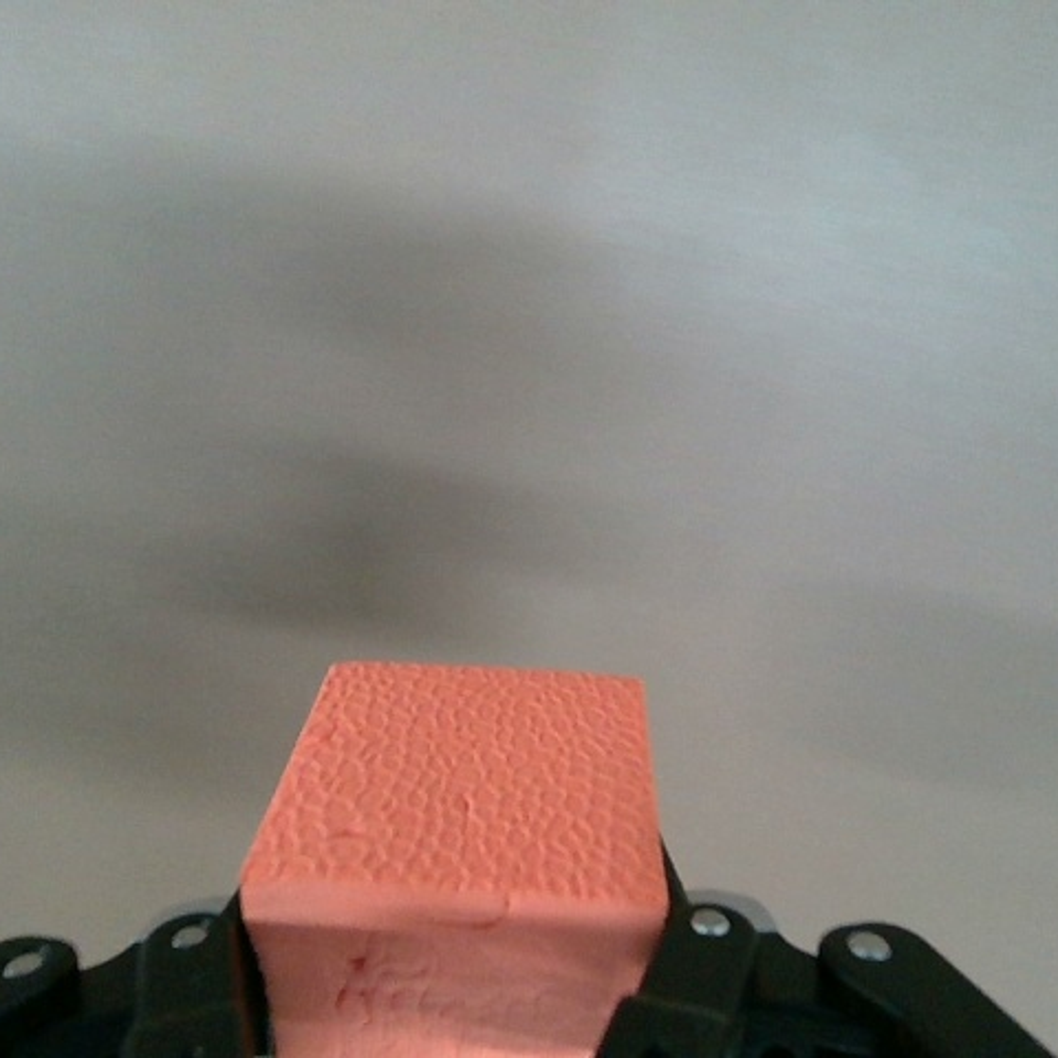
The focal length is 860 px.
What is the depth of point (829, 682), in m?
0.341
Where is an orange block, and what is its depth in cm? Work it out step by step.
Pixel: (457, 898)
Edge pixels: (247, 860), (660, 860)
Size in the image = 660 − 247 = 413 px
Real size ≈ 5.9 cm
Depth = focal length × real size / size in the image = 860 × 5.9 / 413 = 12.3 cm
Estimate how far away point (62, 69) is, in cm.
30.0
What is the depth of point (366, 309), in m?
0.315
